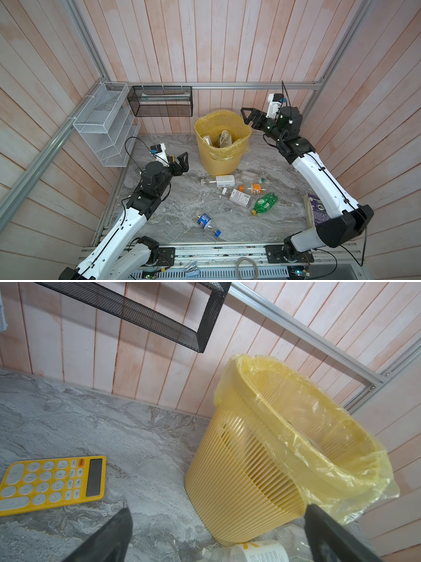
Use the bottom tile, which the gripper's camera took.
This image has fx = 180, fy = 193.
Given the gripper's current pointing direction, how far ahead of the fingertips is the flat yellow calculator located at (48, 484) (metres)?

It's 0.152m.

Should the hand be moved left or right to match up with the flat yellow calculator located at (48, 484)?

Left!

